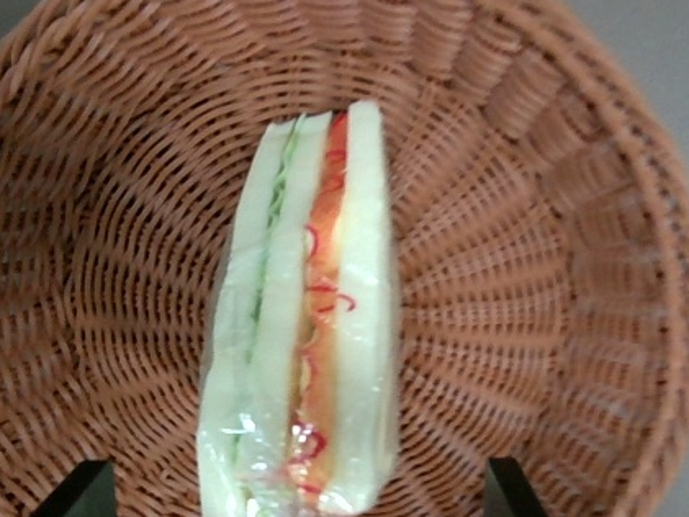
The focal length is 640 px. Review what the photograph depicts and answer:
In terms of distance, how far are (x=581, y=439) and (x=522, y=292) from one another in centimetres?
6.5

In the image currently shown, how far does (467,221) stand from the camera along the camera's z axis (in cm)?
25.6

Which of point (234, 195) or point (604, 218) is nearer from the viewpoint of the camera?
point (604, 218)

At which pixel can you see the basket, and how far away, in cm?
(2, 193), 24.3 cm

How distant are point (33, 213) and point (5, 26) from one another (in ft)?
0.270

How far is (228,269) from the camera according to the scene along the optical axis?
20.7cm

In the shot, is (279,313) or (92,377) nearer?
(279,313)

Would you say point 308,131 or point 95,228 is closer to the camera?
point 308,131

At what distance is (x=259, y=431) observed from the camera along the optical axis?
169 mm

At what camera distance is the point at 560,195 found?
247 millimetres

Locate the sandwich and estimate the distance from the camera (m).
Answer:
[300, 375], 0.177 m

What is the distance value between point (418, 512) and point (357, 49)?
0.203 metres

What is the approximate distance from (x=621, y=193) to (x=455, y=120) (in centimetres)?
7.0

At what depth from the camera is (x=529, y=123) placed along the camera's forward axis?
0.785ft

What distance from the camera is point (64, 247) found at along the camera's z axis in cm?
27.4

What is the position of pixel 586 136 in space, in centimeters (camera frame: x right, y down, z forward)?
(8.6, -4.3, 21.9)

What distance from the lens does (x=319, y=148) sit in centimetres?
22.9

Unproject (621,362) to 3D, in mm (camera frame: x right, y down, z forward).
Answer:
(108, 40, 240)

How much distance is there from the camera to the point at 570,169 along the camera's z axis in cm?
23.5
